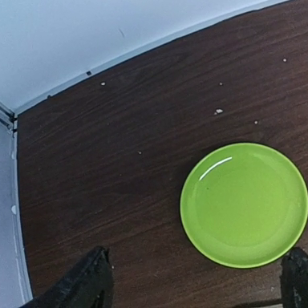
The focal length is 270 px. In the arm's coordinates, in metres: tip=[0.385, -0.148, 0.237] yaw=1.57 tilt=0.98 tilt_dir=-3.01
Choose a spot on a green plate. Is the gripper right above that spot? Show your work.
Green plate: pixel (244, 204)
Going straight down, the gripper lands at: (232, 266)
Offset right in the picture ≈ 0.017 m
Offset up in the picture ≈ 0.074 m
Picture right, in the arm's axes = (cos(yaw), sin(yaw)) = (cos(1.57), sin(1.57)) = (0.001, 1.000)
Picture up, in the arm's axes = (-sin(yaw), cos(yaw)) = (-1.000, 0.001)
Move = offset right * picture right + offset up * picture up = 0.017 * (0.001, 1.000) + 0.074 * (-1.000, 0.001) = (-0.074, 0.017) m
Target = tip + move = (0.385, -0.148) + (-0.074, 0.017) = (0.311, -0.131) m
Length of the move = sqrt((-0.074)^2 + 0.017^2) = 0.076 m
Lined up (within 0.02 m)? 0.076 >= 0.02, so no
